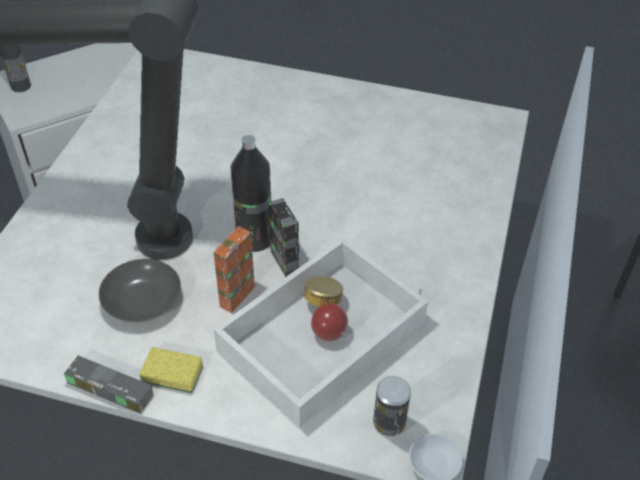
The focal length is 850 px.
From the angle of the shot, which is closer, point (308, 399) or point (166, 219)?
point (308, 399)

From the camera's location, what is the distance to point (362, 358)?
1.723 meters

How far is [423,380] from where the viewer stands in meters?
1.765

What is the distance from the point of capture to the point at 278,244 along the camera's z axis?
1916 millimetres

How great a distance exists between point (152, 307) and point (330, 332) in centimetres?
41.2

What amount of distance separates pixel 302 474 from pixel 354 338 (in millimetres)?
850

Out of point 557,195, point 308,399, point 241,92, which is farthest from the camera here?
point 241,92

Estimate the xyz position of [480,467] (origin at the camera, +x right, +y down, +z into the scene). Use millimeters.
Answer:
(483, 684, 2542)

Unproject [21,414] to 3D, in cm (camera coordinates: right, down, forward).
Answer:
(-93.4, 54.6, 264.5)

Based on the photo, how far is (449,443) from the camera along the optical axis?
1645 millimetres

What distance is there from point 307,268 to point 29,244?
67.9 centimetres

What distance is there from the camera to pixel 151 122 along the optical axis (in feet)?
5.613

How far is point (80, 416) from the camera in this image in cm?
264.3

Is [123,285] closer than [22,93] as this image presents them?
Yes

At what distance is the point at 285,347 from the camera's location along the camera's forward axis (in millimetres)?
1814

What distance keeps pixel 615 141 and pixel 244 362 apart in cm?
242.2

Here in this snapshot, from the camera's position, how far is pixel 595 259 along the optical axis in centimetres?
312.1
